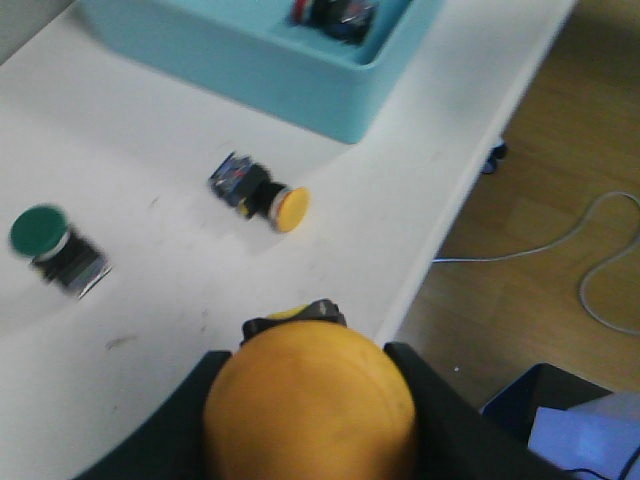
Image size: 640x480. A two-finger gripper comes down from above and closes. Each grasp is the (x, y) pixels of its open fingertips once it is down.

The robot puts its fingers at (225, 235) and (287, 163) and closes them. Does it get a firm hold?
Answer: Yes

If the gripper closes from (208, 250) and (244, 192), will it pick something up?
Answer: No

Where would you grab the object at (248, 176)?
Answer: [[238, 224], [276, 171]]

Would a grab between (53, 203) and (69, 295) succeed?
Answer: Yes

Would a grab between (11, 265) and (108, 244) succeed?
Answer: Yes

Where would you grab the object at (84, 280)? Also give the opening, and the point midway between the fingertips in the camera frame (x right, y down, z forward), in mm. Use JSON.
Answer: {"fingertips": [[24, 282], [92, 217]], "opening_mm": 59, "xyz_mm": [-178, 21, 338]}

